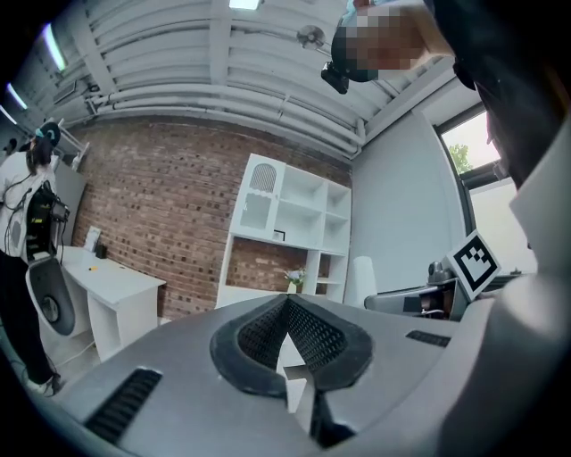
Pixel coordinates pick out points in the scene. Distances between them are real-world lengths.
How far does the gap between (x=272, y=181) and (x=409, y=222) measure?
119.6 centimetres

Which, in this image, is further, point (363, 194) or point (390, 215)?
point (363, 194)

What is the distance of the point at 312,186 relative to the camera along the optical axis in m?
1.30

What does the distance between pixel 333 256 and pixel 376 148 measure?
142.0cm

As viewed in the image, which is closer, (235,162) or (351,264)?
(235,162)

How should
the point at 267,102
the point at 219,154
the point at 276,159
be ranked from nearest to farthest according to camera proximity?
the point at 267,102 < the point at 219,154 < the point at 276,159

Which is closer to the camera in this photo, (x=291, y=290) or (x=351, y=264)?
(x=291, y=290)

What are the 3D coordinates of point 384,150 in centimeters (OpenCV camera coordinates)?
(113.3, -87.8, 121.5)

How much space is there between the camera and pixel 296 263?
4.231 feet

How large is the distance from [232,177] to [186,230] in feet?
2.15

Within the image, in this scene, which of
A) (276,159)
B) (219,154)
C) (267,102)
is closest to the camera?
(267,102)

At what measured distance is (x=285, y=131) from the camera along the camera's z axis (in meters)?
1.45

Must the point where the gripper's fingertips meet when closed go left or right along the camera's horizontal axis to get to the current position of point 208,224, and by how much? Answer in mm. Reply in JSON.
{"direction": "left", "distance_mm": 697}

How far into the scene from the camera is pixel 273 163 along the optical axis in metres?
1.02

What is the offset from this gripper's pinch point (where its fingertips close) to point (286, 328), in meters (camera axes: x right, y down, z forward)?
(-0.007, 0.031, -0.013)

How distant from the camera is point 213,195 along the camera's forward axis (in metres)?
1.15

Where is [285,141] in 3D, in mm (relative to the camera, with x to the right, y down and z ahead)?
(-2, -1047, 1486)

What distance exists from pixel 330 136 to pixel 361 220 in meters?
1.04

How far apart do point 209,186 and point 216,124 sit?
83.2cm

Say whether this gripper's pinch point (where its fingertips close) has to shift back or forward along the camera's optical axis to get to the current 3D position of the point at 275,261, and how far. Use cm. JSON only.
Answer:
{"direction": "forward", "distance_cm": 112.0}

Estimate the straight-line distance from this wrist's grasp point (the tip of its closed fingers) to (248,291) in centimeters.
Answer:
108.9

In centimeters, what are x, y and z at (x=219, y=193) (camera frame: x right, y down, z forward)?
(-61.9, -31.5, 116.6)

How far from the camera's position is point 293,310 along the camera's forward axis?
0.10 metres

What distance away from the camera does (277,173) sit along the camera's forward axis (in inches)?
40.24

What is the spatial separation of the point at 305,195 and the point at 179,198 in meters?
1.22

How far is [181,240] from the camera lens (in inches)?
39.38

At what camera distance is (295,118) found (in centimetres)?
125.9
